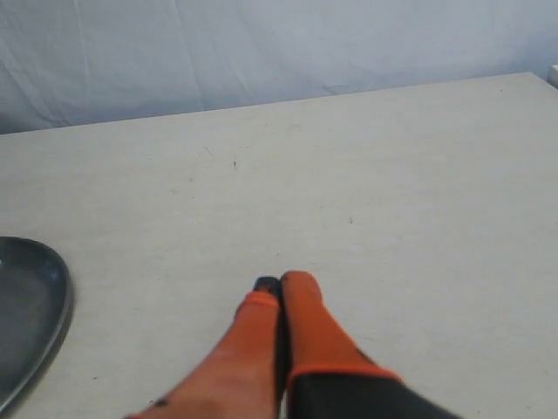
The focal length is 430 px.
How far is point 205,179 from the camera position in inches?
18.81

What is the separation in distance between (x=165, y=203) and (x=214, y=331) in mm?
177

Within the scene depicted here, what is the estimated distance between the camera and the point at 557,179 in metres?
0.394

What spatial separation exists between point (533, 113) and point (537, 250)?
0.739ft

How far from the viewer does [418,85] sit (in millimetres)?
622

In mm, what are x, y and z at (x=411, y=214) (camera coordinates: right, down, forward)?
(119, 20, 384)

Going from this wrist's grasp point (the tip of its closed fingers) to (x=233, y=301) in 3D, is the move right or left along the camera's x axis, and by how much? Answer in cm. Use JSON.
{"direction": "left", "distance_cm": 3.6}

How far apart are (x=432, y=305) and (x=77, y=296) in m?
0.281

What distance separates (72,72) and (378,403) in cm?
65.3

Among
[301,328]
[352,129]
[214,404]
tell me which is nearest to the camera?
[214,404]

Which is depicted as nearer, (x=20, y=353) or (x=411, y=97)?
(x=20, y=353)

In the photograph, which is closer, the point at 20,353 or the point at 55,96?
the point at 20,353

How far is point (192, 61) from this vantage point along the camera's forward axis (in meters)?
0.596

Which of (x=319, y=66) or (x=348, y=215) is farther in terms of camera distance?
(x=319, y=66)

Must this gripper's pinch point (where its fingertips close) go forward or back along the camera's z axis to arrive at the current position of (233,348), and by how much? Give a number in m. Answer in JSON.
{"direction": "back", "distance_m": 0.040}

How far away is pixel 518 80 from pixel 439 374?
444mm

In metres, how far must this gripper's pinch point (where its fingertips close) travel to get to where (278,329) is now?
0.028

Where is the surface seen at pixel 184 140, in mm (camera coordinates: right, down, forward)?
(-122, -67, 560)

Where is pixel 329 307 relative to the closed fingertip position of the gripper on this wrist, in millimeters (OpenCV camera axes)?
(36, 52, 196)

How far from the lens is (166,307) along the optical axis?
0.336 m

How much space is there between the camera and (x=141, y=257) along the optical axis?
38.6cm

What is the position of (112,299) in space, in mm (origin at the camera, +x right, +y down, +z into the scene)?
(-134, 88, 351)

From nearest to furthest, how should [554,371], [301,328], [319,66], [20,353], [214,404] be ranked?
[214,404] < [301,328] < [554,371] < [20,353] < [319,66]

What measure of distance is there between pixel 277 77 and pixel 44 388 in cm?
46.1

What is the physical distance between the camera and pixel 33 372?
0.291 meters

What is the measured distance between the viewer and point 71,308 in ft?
1.144

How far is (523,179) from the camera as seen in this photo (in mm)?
401
